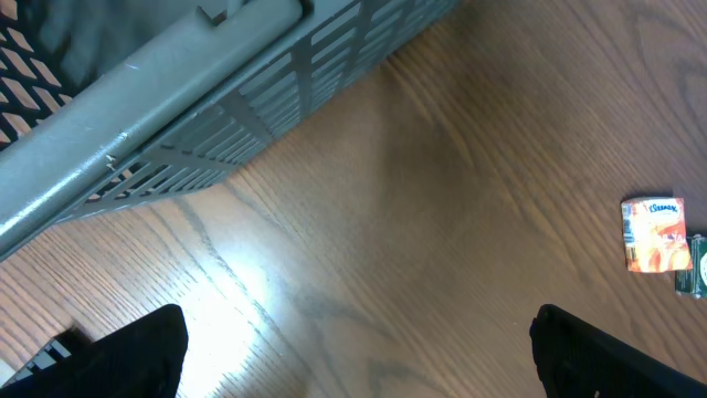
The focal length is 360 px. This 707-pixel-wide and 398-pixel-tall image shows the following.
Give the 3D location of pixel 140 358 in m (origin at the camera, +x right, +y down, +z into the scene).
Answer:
(-0.049, 0.036, 0.081)

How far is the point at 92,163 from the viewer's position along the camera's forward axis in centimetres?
10.9

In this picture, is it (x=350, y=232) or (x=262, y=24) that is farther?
(x=350, y=232)

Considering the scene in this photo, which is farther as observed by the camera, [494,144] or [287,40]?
[494,144]

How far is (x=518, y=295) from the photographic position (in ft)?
1.215

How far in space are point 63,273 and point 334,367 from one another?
27.1 cm

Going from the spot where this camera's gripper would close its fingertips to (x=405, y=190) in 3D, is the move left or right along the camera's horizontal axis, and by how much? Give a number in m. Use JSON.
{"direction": "right", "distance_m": 0.051}

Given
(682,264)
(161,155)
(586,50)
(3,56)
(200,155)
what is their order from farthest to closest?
(586,50) > (682,264) > (3,56) > (200,155) > (161,155)

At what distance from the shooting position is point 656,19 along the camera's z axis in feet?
1.287

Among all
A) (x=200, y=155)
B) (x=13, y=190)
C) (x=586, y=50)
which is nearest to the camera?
(x=13, y=190)

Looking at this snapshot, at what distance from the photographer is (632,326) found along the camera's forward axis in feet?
1.249

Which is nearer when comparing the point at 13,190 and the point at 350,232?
the point at 13,190

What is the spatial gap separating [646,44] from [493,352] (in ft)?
1.225

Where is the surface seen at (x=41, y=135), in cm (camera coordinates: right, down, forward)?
(-9.4, -1.9, 10.6)

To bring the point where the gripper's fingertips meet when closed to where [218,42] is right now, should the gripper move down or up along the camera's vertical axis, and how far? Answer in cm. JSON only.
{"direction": "up", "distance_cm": 8.2}

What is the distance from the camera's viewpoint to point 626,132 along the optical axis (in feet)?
1.264

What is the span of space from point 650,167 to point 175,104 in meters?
0.467

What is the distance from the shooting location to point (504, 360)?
368 millimetres

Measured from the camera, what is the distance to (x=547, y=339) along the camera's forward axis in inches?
3.37

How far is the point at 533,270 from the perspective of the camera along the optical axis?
0.372 meters

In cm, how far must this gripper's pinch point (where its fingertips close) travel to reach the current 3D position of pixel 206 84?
8.6

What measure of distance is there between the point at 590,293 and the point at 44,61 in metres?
0.577

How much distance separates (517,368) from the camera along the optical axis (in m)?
0.369

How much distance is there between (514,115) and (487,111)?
2.9 cm

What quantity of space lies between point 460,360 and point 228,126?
1.052ft

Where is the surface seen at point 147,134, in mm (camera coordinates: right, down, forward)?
(-67, -21, 115)

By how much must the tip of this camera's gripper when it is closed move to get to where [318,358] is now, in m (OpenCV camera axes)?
(-0.036, 0.122, 0.256)
